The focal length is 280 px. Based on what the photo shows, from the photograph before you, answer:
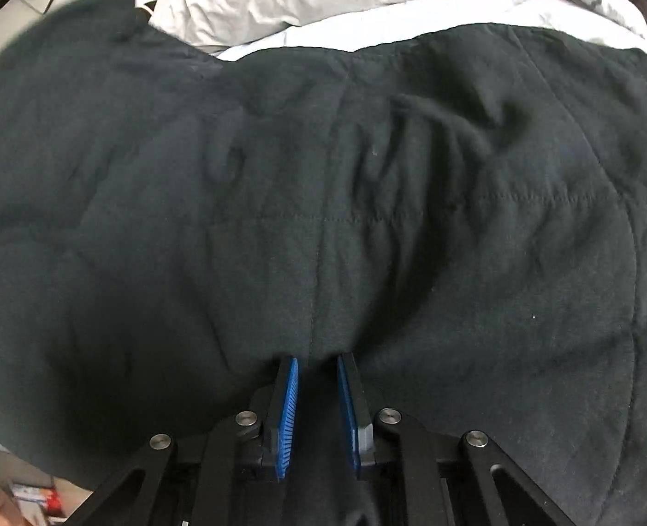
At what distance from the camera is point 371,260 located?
0.125 meters

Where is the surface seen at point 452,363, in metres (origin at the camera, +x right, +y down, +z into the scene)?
(0.056, 0.042, 0.109)

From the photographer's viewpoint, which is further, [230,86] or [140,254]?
[230,86]

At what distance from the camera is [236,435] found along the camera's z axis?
6.6 centimetres

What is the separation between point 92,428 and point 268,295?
0.411 feet

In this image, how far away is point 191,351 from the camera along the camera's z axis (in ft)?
0.390

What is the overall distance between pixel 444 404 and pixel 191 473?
0.101 m

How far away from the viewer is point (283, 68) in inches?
6.88

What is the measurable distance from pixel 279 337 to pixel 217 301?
0.034 meters

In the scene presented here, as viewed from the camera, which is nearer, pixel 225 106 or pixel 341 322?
pixel 341 322

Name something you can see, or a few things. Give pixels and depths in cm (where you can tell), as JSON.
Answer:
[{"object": "pale blue quilt", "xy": [362, 23]}, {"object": "black garment", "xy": [316, 197], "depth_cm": 13.7}]

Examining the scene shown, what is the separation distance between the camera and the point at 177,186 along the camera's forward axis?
0.153 metres

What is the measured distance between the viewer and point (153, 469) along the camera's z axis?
0.161ft

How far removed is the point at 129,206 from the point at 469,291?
195 mm

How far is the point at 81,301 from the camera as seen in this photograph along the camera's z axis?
125 mm

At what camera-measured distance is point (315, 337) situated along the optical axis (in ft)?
0.387

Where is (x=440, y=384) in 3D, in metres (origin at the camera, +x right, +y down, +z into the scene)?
(0.051, 0.051, 0.107)

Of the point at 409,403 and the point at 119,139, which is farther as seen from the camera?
the point at 119,139
